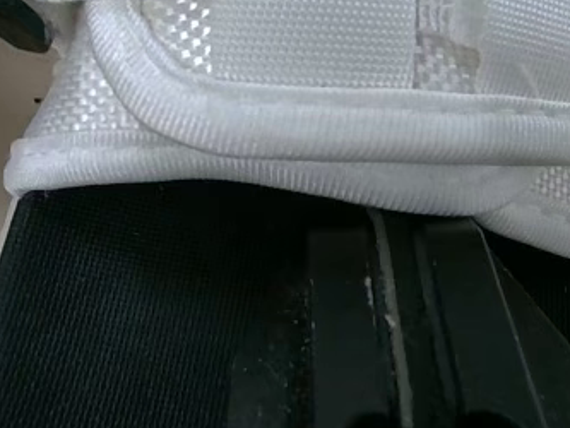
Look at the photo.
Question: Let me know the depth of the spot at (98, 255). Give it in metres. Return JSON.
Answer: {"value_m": 0.088}

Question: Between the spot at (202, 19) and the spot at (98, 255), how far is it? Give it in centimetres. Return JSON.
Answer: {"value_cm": 3.4}

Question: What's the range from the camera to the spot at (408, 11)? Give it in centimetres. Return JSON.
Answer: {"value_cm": 7.1}

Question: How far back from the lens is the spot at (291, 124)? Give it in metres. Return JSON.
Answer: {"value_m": 0.068}

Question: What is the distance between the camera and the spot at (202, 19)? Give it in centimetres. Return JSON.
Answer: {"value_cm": 7.1}

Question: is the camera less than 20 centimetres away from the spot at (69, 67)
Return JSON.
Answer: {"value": true}

